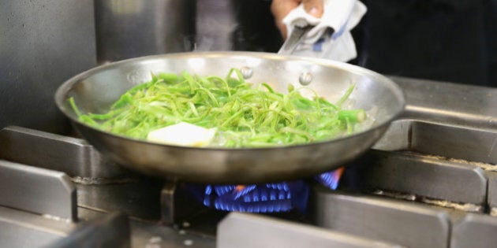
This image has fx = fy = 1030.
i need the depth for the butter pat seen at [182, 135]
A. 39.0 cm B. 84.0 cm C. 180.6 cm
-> B
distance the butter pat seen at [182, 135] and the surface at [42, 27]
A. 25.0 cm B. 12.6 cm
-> A
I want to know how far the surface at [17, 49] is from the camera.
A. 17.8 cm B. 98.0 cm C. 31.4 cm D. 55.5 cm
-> B
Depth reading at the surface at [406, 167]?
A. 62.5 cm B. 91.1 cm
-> B
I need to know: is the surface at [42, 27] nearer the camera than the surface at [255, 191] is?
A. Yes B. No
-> B
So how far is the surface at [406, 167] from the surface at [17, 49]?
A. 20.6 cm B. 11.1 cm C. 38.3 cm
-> C
